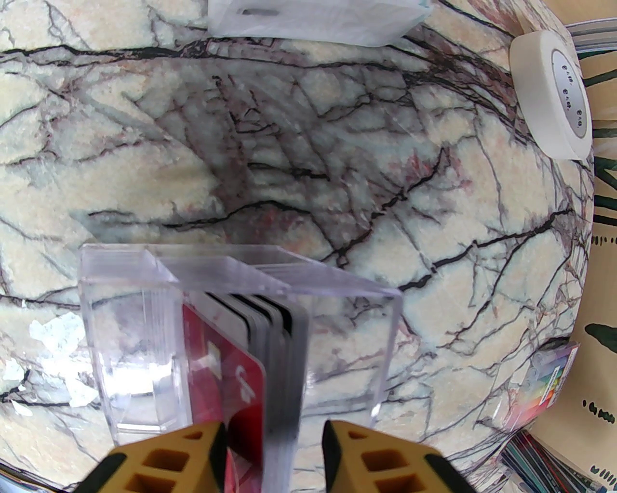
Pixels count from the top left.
What's the distance from my viewpoint to the red card at [226, 366] (mm)? No need to be exact. Just the number. 89
What's the camera depth reading for the credit cards at [284, 366] (mm)? No need to be exact. Just the number. 79
In three-dimensional space, how far apart are the red card at [226, 366] and the credit cards at [284, 366] (mm)? No need to be exact. Just the number. 20
In terms of depth, which comes first from the camera: pixel [353, 152] or pixel [514, 126]? pixel [353, 152]
So which is further, pixel [338, 369] or pixel [74, 164]? pixel [338, 369]
